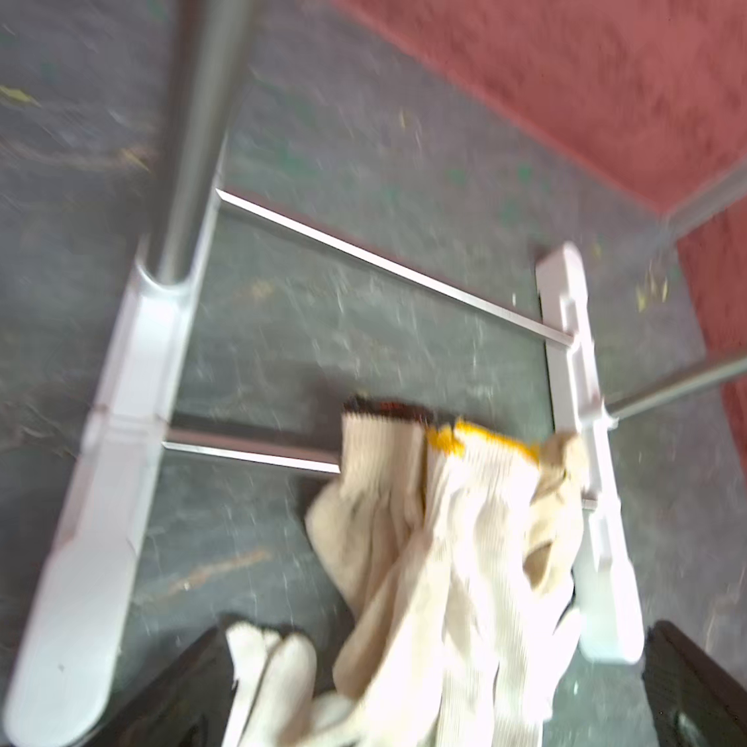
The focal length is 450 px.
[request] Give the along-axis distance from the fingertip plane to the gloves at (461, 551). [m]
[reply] around 0.151 m
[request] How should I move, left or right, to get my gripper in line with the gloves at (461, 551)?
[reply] right
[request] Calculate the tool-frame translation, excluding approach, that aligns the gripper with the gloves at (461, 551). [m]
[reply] 0.015 m to the right, then 0.126 m down
